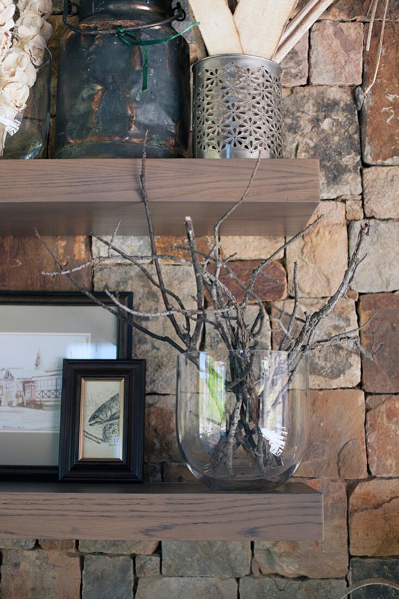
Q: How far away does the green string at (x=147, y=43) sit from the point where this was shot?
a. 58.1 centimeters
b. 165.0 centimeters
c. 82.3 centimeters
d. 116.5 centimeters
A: b.
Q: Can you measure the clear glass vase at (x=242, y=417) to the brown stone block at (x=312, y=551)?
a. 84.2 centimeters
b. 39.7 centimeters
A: b.
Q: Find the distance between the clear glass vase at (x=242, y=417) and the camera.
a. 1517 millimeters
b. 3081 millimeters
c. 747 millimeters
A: a.
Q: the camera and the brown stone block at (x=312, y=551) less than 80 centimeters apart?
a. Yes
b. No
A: b.
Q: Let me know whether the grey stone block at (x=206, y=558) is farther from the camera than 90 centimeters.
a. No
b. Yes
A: b.
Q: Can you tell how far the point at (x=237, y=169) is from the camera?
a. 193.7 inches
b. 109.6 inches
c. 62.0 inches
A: c.
